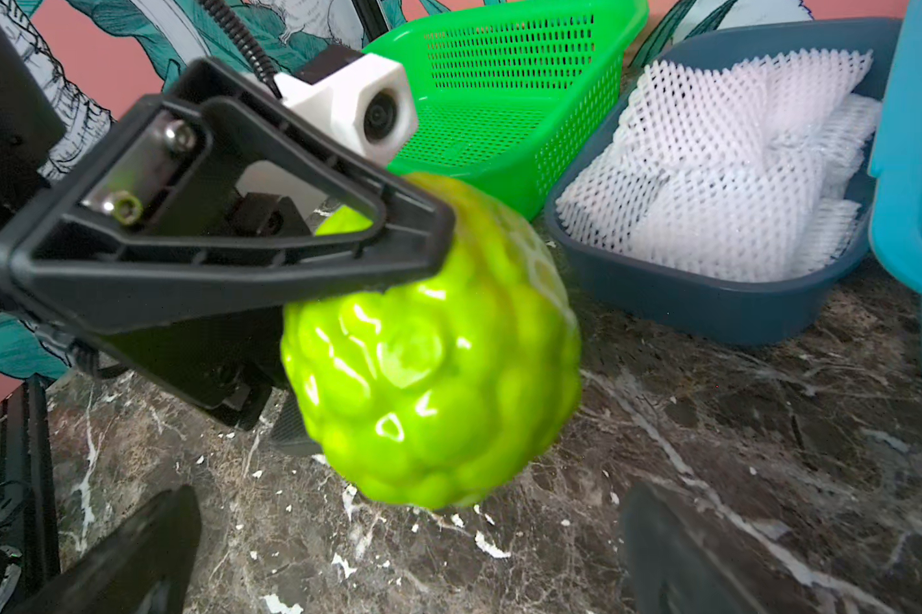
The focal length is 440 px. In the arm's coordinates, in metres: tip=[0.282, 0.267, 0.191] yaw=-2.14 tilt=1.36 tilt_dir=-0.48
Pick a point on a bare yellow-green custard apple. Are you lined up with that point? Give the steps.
Bare yellow-green custard apple: pixel (433, 361)
Going straight down, the gripper lands at: (404, 512)
Gap right in the picture ≈ 0.018 m
Gap up in the picture ≈ 0.011 m
Picture right, in the arm's axes = (cos(yaw), sin(yaw)) = (cos(-2.14), sin(-2.14)) = (-0.539, -0.842)
Picture up, in the arm's axes = (-sin(yaw), cos(yaw)) = (0.842, -0.539)
Move = gap right × picture right + gap up × picture up = 0.018 × (-0.539, -0.842) + 0.011 × (0.842, -0.539) = (0.000, -0.021) m
Target = tip + move = (0.282, 0.267) + (0.000, -0.021) = (0.282, 0.246) m
Length of the move = √(0.000² + (-0.021)²) = 0.021 m
Lined up (within 0.02 m)? 0.021 ≥ 0.02, so no
